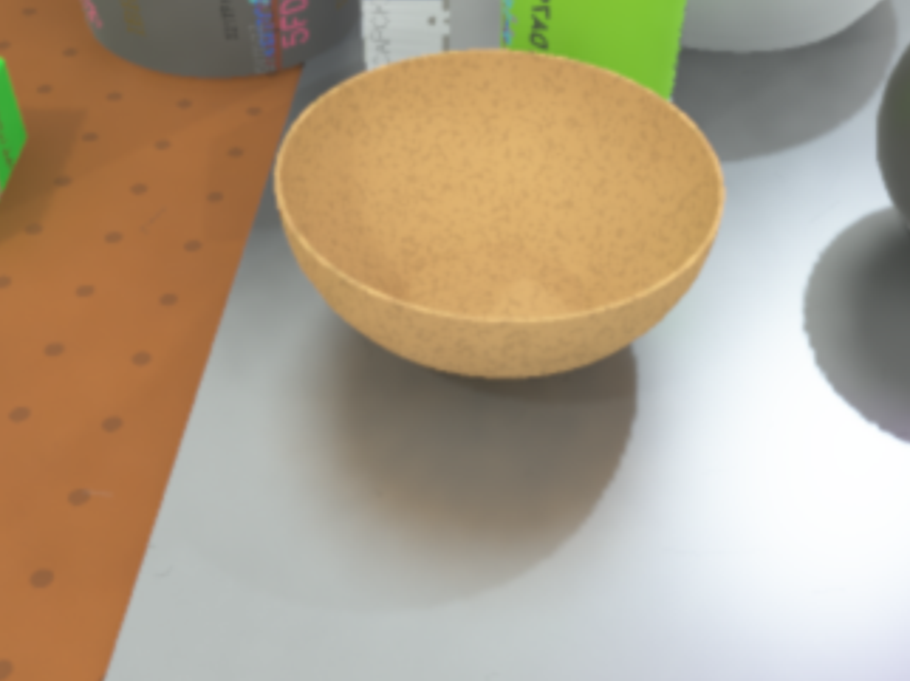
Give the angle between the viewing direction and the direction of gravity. 46°
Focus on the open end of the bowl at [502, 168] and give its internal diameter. 9.1 cm
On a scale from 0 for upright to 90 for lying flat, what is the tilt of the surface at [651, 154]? 21°
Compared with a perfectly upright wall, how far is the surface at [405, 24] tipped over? 0°
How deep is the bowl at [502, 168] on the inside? 3.7 cm
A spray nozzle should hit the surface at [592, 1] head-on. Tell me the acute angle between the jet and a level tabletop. 0°
